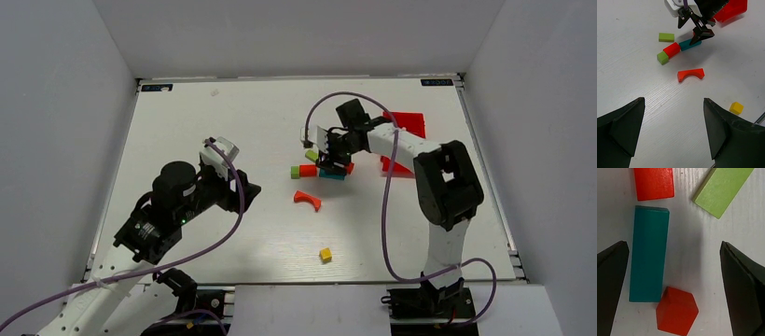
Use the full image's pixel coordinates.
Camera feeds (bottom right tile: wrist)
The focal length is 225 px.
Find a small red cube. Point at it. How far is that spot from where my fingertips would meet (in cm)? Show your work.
Where the fingertips would meet: pixel (673, 246), depth ~ 14.9 cm
Small red cube: pixel (677, 310), depth ~ 17.2 cm
Forward = object depth - fingertip depth = 17.2 - 14.9 = 2.3 cm
Right of the fingertips ~ 0.2 cm
Down from the fingertips ~ 5.1 cm
Total distance = sqrt(forward**2 + right**2 + down**2) = sqrt(2.3**2 + 0.2**2 + 5.1**2) = 5.6 cm
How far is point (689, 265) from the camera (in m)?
0.191
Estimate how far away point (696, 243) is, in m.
0.187
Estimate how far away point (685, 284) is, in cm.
19.5
